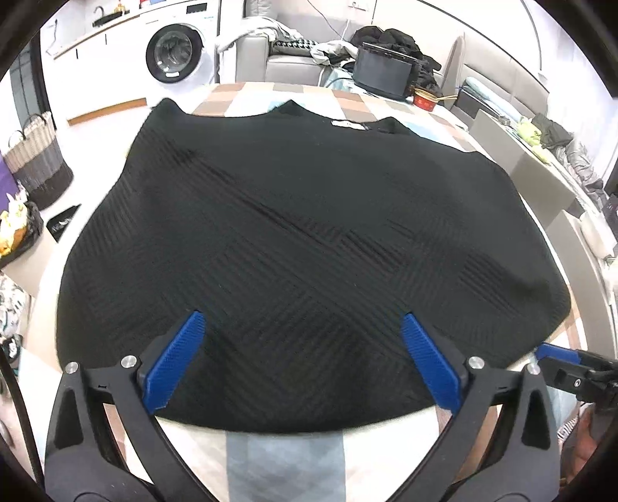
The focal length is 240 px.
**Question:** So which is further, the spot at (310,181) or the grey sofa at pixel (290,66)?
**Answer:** the grey sofa at pixel (290,66)

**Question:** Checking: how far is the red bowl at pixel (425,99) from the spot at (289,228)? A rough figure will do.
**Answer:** 48 in

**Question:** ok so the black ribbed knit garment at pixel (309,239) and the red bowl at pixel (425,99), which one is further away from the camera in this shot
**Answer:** the red bowl

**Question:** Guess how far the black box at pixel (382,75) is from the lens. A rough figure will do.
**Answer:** 33 in

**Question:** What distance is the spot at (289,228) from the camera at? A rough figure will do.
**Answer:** 8 in

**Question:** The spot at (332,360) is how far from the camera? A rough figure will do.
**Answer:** 5 in

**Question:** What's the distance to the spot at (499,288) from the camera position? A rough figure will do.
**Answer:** 7 in

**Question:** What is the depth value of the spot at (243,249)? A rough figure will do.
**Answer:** 7 in

